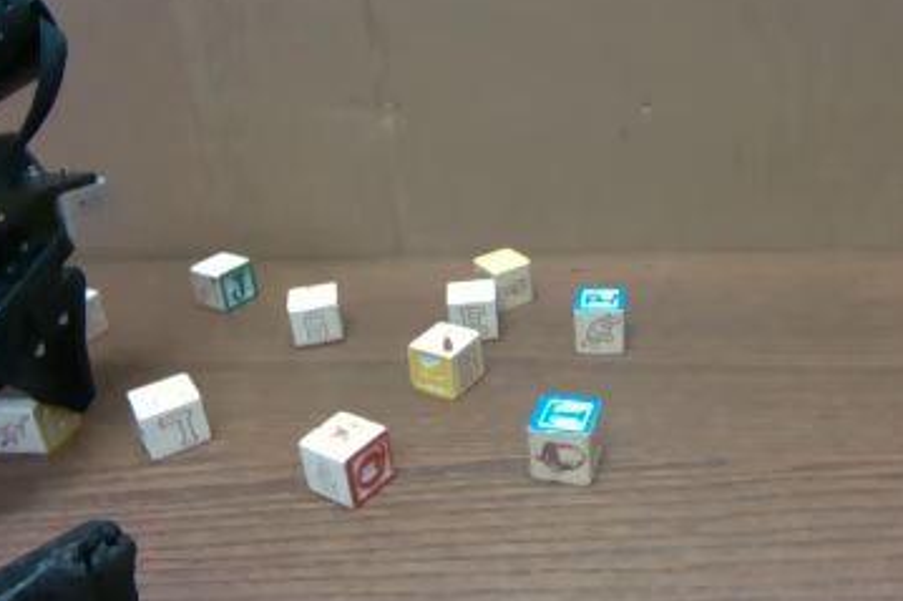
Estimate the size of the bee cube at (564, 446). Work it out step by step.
Actual size ≈ 4.1 cm
Edge pixels: (564, 396), (564, 481)
Size in pixels = 481 - 396 = 85 px
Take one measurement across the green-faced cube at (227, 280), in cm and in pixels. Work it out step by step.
Actual size ≈ 4.3 cm
Edge pixels: (196, 296), (252, 268)
Size in pixels = √((252 - 196)² + (296 - 268)²) = 63 px
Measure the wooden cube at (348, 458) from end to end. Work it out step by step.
Actual size ≈ 4.6 cm
Edge pixels: (310, 487), (387, 430)
Size in pixels = √((387 - 310)² + (487 - 430)²) = 96 px
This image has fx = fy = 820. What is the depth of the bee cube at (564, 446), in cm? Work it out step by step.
Distance from the camera = focal length · actual size / size in pixels = 820 · 4.1 / 85 = 39.6 cm
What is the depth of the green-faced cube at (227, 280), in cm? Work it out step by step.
Distance from the camera = focal length · actual size / size in pixels = 820 · 4.3 / 63 = 56.0 cm
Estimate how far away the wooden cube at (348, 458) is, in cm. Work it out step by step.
Distance from the camera = focal length · actual size / size in pixels = 820 · 4.6 / 96 = 39.3 cm
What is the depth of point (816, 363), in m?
0.480
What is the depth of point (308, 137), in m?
0.623
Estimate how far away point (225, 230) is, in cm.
66.2
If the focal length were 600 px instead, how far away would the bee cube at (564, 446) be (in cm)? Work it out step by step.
Distance from the camera = focal length · actual size / size in pixels = 600 · 4.1 / 85 = 28.9 cm
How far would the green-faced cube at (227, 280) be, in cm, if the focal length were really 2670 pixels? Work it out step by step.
Distance from the camera = focal length · actual size / size in pixels = 2670 · 4.3 / 63 = 182.2 cm
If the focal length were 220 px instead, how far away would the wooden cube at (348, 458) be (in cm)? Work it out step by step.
Distance from the camera = focal length · actual size / size in pixels = 220 · 4.6 / 96 = 10.5 cm
